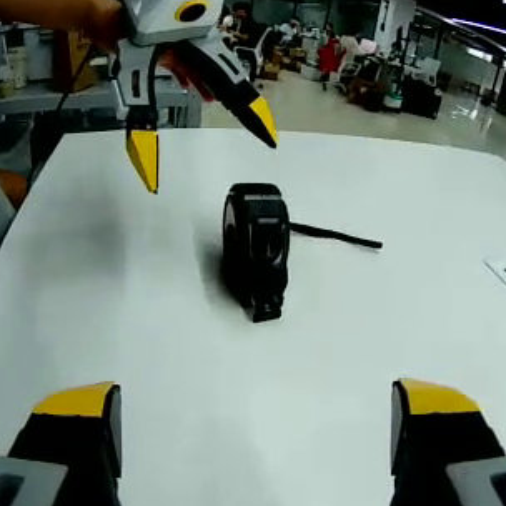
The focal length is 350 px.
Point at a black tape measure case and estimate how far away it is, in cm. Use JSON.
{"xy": [255, 208], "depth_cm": 27.1}
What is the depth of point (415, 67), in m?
4.79
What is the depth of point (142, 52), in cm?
26.0
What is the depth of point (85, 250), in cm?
31.9
